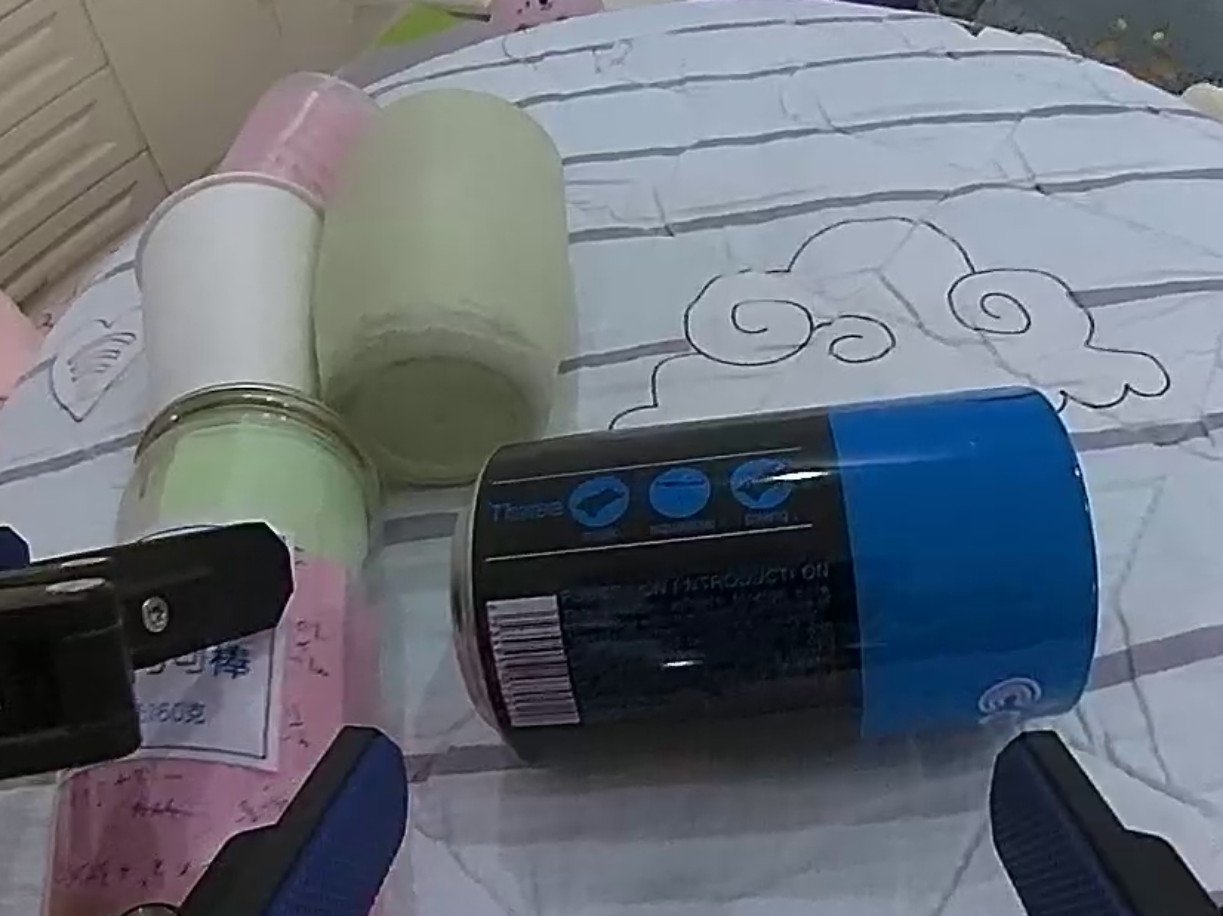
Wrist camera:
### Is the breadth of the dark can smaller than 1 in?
no

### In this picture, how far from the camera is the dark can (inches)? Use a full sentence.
The camera sees the dark can at a depth of 5.7 in.

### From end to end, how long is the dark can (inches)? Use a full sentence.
The maximum extent of the dark can is roughly 4.3 in.

